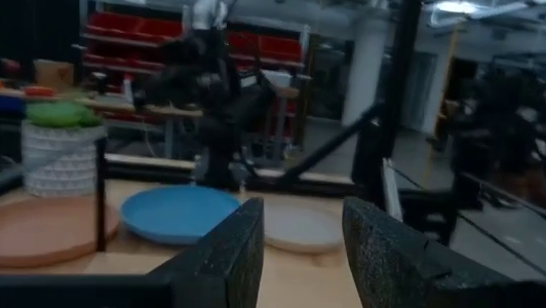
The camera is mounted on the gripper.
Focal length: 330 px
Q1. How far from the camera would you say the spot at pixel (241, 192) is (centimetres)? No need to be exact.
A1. ~71 cm

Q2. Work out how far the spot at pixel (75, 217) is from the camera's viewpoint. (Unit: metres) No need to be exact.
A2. ~0.51 m

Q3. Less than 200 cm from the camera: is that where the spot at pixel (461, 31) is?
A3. no

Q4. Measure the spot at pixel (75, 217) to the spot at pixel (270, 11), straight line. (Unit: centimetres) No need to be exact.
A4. ~390 cm

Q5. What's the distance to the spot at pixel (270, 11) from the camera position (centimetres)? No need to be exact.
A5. ~397 cm

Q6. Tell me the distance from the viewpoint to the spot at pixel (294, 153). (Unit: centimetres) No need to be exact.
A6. ~371 cm

